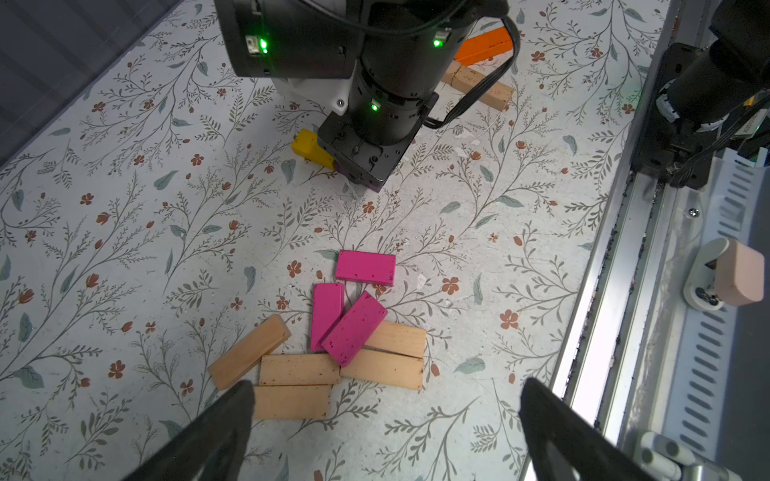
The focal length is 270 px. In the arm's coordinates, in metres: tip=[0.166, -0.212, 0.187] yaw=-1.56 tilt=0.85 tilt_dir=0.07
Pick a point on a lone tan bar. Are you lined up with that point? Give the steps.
Lone tan bar: at (498, 96)
Where the gripper would land if it went straight down: (397, 368)
Offset right in the picture ≈ 0.133 m
Offset up in the picture ≈ 0.288 m
Picture right, in the arm's axes = (cos(yaw), sin(yaw)) = (cos(-1.56), sin(-1.56)) = (0.011, -1.000)
Picture up, in the arm's axes = (-sin(yaw), cos(yaw)) = (1.000, 0.011)
Move = offset right * picture right + offset up * picture up = 0.133 * (0.011, -1.000) + 0.288 * (1.000, 0.011) = (0.289, -0.130) m
New position = tip + move = (0.166, -0.212) + (0.289, -0.130) = (0.455, -0.342) m
Length of the move = sqrt(0.289^2 + (-0.130)^2) = 0.317 m
Lined up (within 0.02 m)? 0.317 >= 0.02, so no
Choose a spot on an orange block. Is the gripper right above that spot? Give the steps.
Orange block: at (483, 44)
Where the gripper would land if it went straight down: (397, 368)
Offset right in the picture ≈ 0.126 m
Offset up in the picture ≈ 0.374 m
Picture right, in the arm's axes = (cos(yaw), sin(yaw)) = (cos(-1.56), sin(-1.56)) = (0.011, -1.000)
Picture up, in the arm's axes = (-sin(yaw), cos(yaw)) = (1.000, 0.011)
Move = offset right * picture right + offset up * picture up = 0.126 * (0.011, -1.000) + 0.374 * (1.000, 0.011) = (0.375, -0.122) m
New position = tip + move = (0.166, -0.212) + (0.375, -0.122) = (0.541, -0.334) m
Length of the move = sqrt(0.375^2 + (-0.122)^2) = 0.394 m
Lined up (within 0.02 m)? 0.394 >= 0.02, so no
